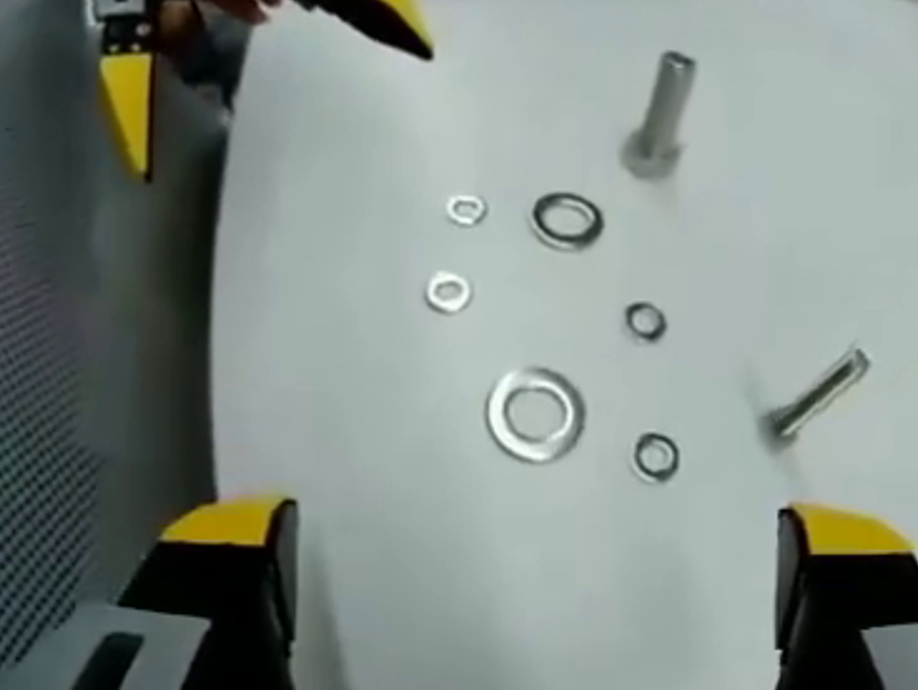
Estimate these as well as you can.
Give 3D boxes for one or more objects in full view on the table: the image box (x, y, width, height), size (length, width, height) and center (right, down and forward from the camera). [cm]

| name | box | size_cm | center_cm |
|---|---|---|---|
| silver metal bolt | [765, 349, 105, 93] | [1.3, 0.8, 5.8] | [12.4, 2.3, 16.0] |

